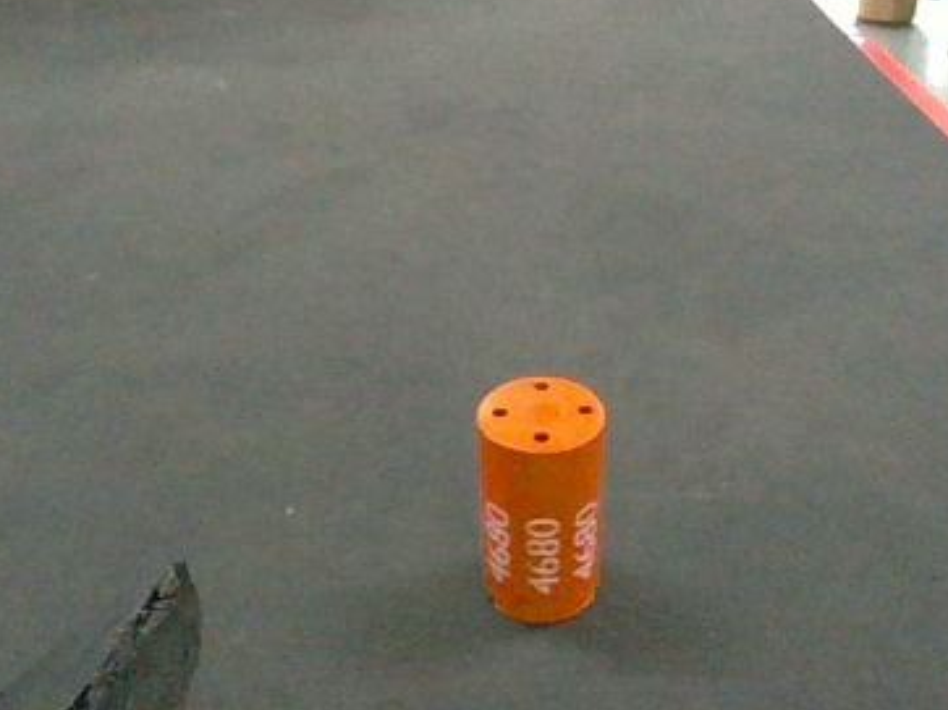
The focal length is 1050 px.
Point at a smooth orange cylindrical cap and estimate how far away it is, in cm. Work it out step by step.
Location: (540, 423)
Edge pixels: (542, 378), (542, 622)
Size in the image = 622 − 378 = 244 px
Actual size ≈ 8.7 cm
Depth = focal length × actual size ÷ size in the image = 1050 × 8.7 ÷ 244 = 37.4 cm
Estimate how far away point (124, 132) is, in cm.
86.0
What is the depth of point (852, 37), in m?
1.14
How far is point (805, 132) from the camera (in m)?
0.88
